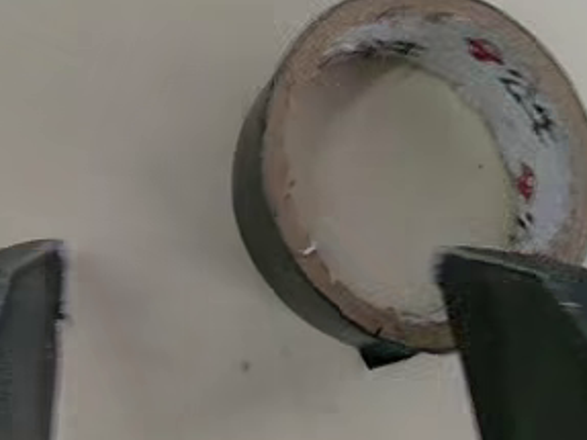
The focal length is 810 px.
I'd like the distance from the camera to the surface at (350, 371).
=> 11.9cm
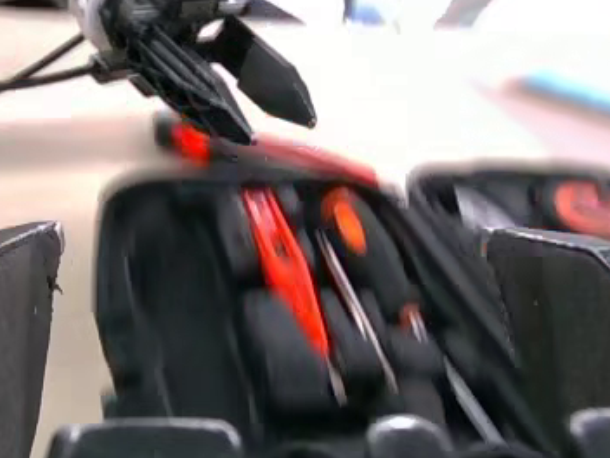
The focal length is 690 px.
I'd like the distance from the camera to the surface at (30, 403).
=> 8.3cm
